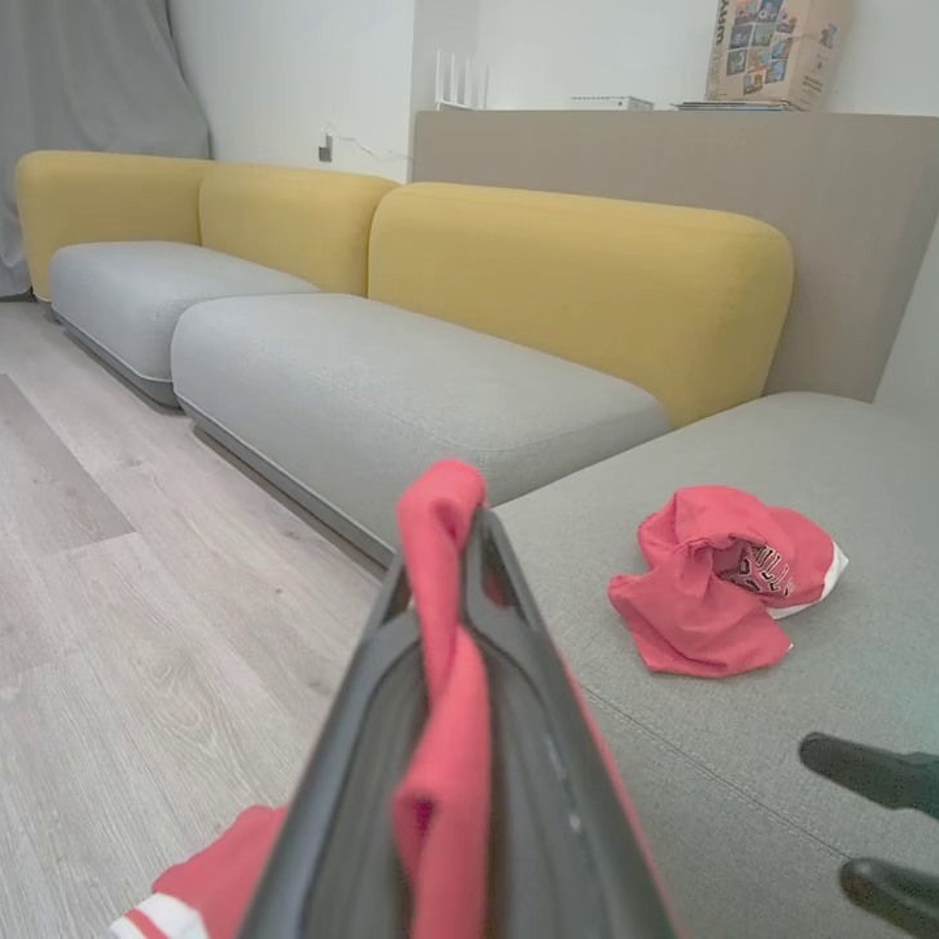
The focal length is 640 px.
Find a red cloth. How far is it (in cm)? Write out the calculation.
Pixel: (745, 562)
Endpoints: (638, 530), (783, 631)
Size in pixels = √((783 − 638)² + (631 − 530)²) = 177 px
True size ≈ 14.1 cm
Depth = focal length × true size / size in pixels = 640 × 14.1 / 177 = 51.0 cm
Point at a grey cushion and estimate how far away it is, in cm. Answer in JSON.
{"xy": [925, 663], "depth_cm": 51.6}
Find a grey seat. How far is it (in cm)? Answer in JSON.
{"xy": [125, 282], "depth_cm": 182.5}
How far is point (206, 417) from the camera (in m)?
1.554
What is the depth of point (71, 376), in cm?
200.2
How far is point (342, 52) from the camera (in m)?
2.315
